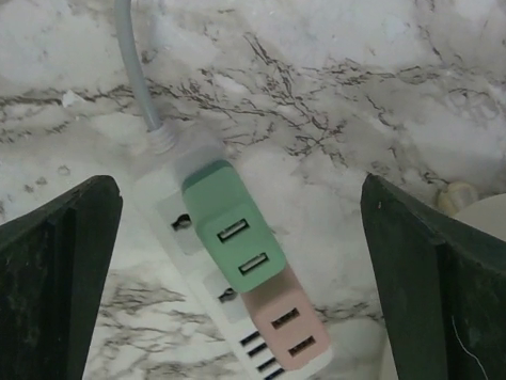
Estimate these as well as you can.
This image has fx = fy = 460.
Does the white power strip appear to the left or to the right of the pink plug at (279, 305) in the frame?
Answer: Left
What is the camera-frame offset (left/right, up/down, forward/back) of the green plug at (237, 238) relative to the pink plug at (279, 305)?
Answer: Left by 0.7 inches, up by 1.2 inches, back by 0.5 inches
vertically in the picture, does the green plug at (237, 238) go down or up to reach the white power strip?
Answer: Up
Would the gripper's fingertips stop short of the white power strip on a forward move of 0.99 inches?
Answer: Yes
